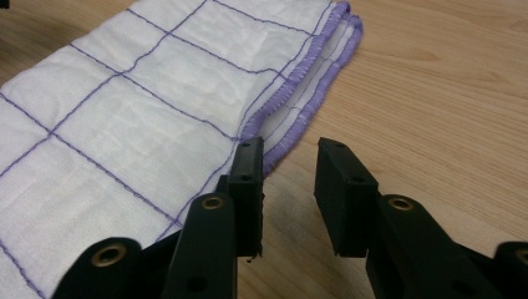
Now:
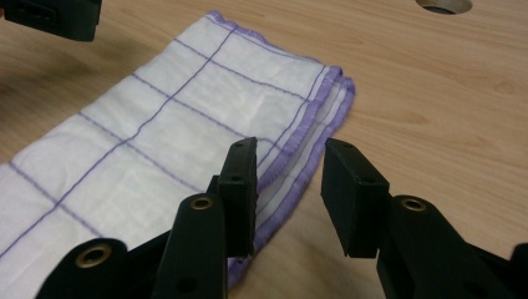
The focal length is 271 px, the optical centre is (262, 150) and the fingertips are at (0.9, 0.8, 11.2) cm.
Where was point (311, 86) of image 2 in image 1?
[317, 22]
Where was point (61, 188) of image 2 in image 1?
[54, 117]
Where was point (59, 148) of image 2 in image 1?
[50, 78]
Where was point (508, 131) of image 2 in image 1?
[523, 67]
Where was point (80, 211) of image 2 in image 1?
[75, 140]
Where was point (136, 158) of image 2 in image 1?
[133, 89]
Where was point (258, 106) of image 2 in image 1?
[261, 42]
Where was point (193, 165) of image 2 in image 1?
[193, 96]
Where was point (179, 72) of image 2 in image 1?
[178, 9]
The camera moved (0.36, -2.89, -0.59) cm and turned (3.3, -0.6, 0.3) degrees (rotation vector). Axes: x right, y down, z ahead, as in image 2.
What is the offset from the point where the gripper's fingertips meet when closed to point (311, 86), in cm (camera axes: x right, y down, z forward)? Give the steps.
Match in image 1: (317, 22)
Lens distortion: small
Corrected for the turn = (317, 22) rotated by (-3.3, 0.6, -0.3) degrees = (318, 40)
Parallax in y = 40 - 86 = -46 px
Pixels from centre = 40 - 150 = -110 px
Depth = (focal length * move down - pixels from centre * move ahead) / parallax = (271 * (-2.89) - (-110) * (-0.59)) / (-46) = (-783.19 - 64.9) / (-46) = -848.09 / (-46) = 18.4 cm
Right of the camera = (x - centre x) * depth / focal length = (311 - 262) * 18.4 / 271 = 3.3 cm
Down from the camera = (y - centre y) * depth / focal length = (86 - 150) * 18.4 / 271 = -4.3 cm
From the fingertips = (right, down, depth) - fingertips = (3.3, -4.3, 18.4) - (0.9, 0.8, 11.2) = (2.4, -5.1, 7.2) cm
Would the fingertips close on that exact spot? no
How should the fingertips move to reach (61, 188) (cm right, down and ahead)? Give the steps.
Match in image 1: (54, 117)
Lens distortion: small
Corrected for the turn = (54, 117) rotated by (-3.3, 0.6, -0.3) degrees = (59, 134)
Parallax in y = 134 - 188 = -54 px
Pixels from centre = 134 - 150 = -16 px
Depth = (focal length * move down - pixels from centre * move ahead) / parallax = (271 * (-2.89) - (-16) * (-0.59)) / (-54) = (-783.19 - 9.44) / (-54) = -792.63 / (-54) = 14.7 cm
Right of the camera = (x - centre x) * depth / focal length = (61 - 262) * 14.7 / 271 = -10.9 cm
Down from the camera = (y - centre y) * depth / focal length = (188 - 150) * 14.7 / 271 = 2.1 cm
From the fingertips = (right, down, depth) - fingertips = (-10.9, 2.1, 14.7) - (0.9, 0.8, 11.2) = (-11.8, 1.3, 3.5) cm
Would the fingertips close on that exact spot? no
